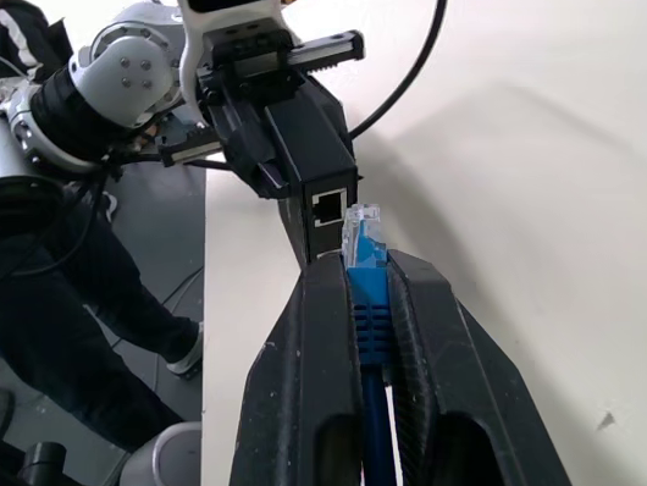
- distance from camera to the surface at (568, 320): 20 centimeters
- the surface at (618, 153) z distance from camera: 24 centimeters
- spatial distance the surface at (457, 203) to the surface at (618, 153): 8 centimeters
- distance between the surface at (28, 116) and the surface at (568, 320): 32 centimeters
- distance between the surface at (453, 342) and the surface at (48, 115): 30 centimeters
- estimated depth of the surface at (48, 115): 29 centimeters
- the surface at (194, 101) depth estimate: 21 centimeters
